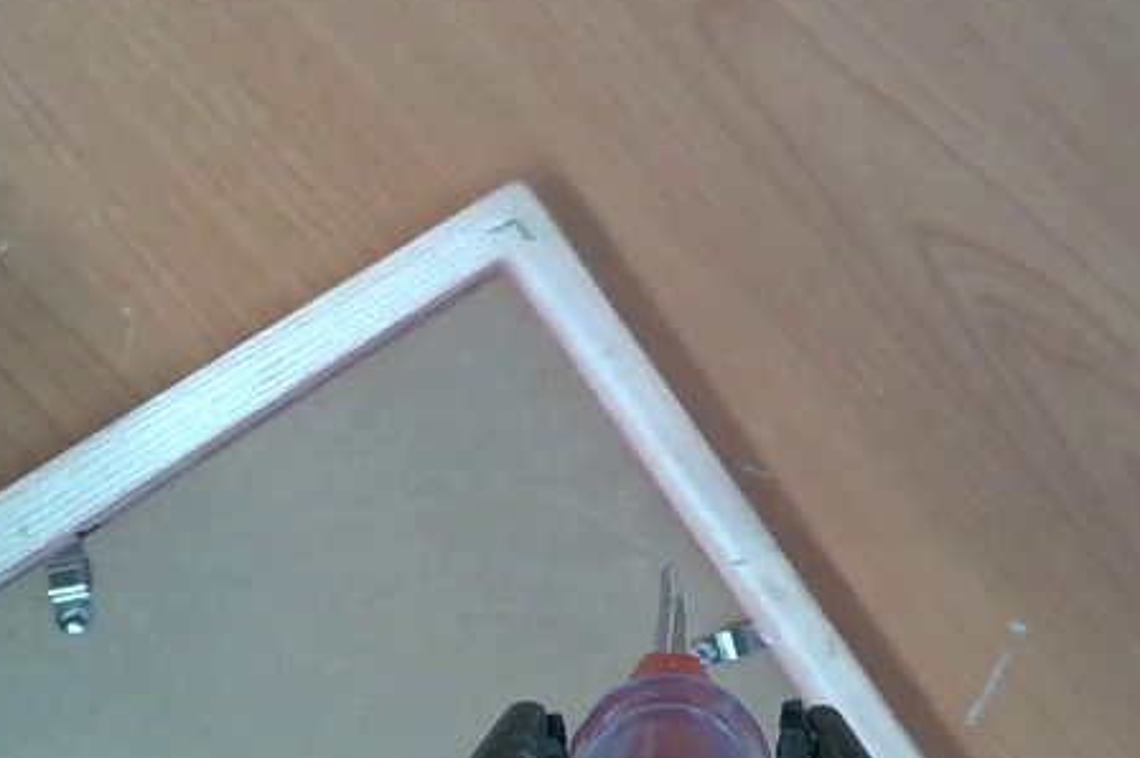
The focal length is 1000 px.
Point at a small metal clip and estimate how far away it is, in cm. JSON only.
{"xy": [67, 568], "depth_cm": 22.8}
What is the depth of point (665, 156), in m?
0.277
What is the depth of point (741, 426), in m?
0.272
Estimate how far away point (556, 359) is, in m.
0.259
